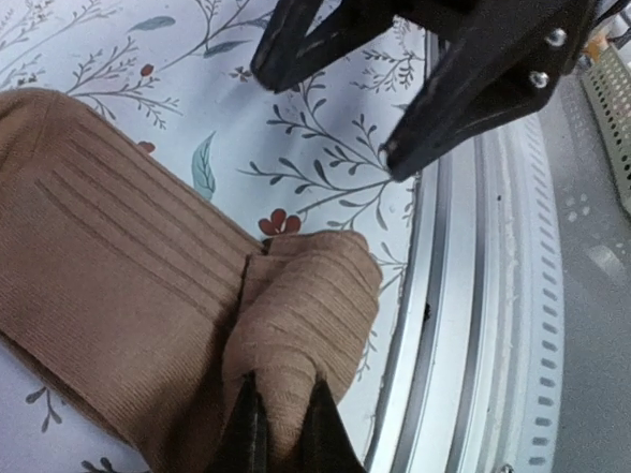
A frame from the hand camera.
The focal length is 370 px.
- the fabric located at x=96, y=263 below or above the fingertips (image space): Above
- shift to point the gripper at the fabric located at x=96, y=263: Left 5.5 centimeters, then up 3.2 centimeters
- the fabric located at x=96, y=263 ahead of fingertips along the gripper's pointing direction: 1.8 centimeters
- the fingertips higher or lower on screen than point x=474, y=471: Higher
